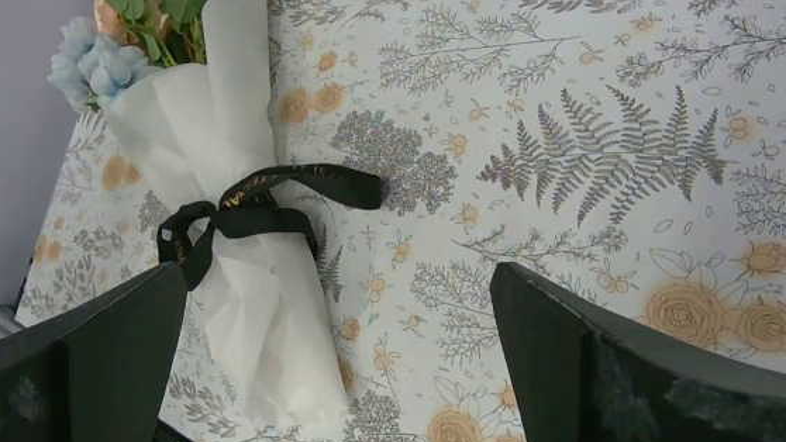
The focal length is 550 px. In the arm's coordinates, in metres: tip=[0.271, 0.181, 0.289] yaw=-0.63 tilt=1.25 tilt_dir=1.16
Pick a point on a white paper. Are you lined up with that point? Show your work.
White paper: pixel (192, 123)
Where the gripper would land if lowered straight down: (565, 340)
Offset right in the picture ≈ -0.280 m
Offset up in the picture ≈ 0.202 m
Picture right, in the arm's axes = (cos(yaw), sin(yaw)) = (cos(-0.63), sin(-0.63)) = (0.808, -0.589)
Picture up, in the arm's axes = (-sin(yaw), cos(yaw)) = (0.589, 0.808)
Move = offset right · picture right + offset up · picture up = -0.280 · (0.808, -0.589) + 0.202 · (0.589, 0.808) = (-0.107, 0.328) m
New position = tip + move = (0.271, 0.181) + (-0.107, 0.328) = (0.164, 0.509) m
Distance to move = √((-0.107)² + 0.328²) = 0.345 m
Lined up (within 0.02 m)? 0.345 ≥ 0.02, so no
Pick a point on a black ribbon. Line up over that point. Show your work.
Black ribbon: pixel (248, 211)
Where the gripper would land if lowered straight down: (565, 340)
Offset right in the picture ≈ -0.224 m
Offset up in the picture ≈ 0.112 m
Picture right, in the arm's axes = (cos(yaw), sin(yaw)) = (cos(-0.63), sin(-0.63)) = (0.808, -0.589)
Picture up, in the arm's axes = (-sin(yaw), cos(yaw)) = (0.589, 0.808)
Move = offset right · picture right + offset up · picture up = -0.224 · (0.808, -0.589) + 0.112 · (0.589, 0.808) = (-0.115, 0.222) m
New position = tip + move = (0.271, 0.181) + (-0.115, 0.222) = (0.156, 0.403) m
Distance to move = √((-0.115)² + 0.222²) = 0.250 m
Lined up to begin with (within 0.02 m)? 0.250 ≥ 0.02, so no
